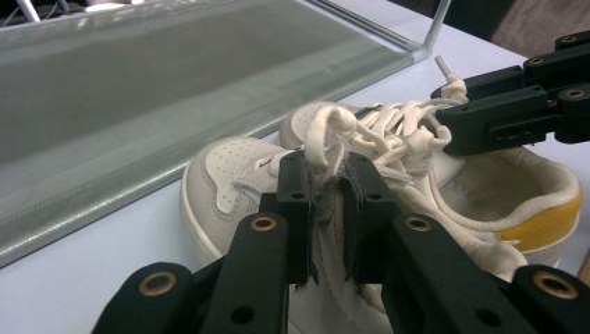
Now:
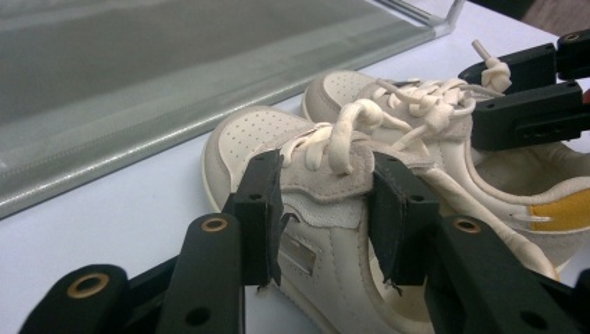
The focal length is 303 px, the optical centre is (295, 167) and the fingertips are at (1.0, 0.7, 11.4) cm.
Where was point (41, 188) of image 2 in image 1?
[29, 240]
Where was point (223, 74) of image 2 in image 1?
[209, 108]
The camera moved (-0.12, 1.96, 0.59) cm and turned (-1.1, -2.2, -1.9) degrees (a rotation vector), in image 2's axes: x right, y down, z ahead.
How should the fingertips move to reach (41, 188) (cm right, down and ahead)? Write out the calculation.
In image 1: (29, 240)
Lens distortion: small
With the camera's turn undone = (29, 240) rotated by (1.1, 2.2, 1.9) degrees = (48, 223)
Shift in y = 223 - 188 = 35 px
Pixels from centre = 223 - 167 = 56 px
Depth = (focal length · move down - pixels from centre · move ahead) / shift = (303 · 1.96 - 56 · 0.59) / 35 = (593.88 - 33.04) / 35 = 560.84 / 35 = 16.0 cm
Right of the camera ≈ -13.6 cm
Down from the camera ≈ 1.1 cm
Offset = (right, down, depth) - fingertips = (-13.6, 1.1, 16.0) - (1.0, 0.7, 11.4) = (-14.6, 0.4, 4.6) cm
Between the fingers? no
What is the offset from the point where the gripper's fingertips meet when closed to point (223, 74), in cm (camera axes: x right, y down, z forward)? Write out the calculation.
In image 1: (209, 108)
Lens distortion: small
With the camera's turn undone = (209, 108) rotated by (1.1, 2.2, 1.9) degrees = (223, 100)
Shift in y = 100 - 74 = 26 px
Pixels from centre = 100 - 167 = -67 px
Depth = (focal length · move down - pixels from centre · move ahead) / shift = (303 · 1.96 - (-67) · 0.59) / 26 = (593.88 - (-39.53)) / 26 = 633.41 / 26 = 24.4 cm
Right of the camera = (x - centre x) · depth / focal length = (223 - 295) · 24.4 / 303 = -5.8 cm
Down from the camera = (y - centre y) · depth / focal length = (74 - 167) · 24.4 / 303 = -7.5 cm
Offset = (right, down, depth) - fingertips = (-5.8, -7.5, 24.4) - (1.0, 0.7, 11.4) = (-6.8, -8.2, 13.0) cm
Between the fingers? no
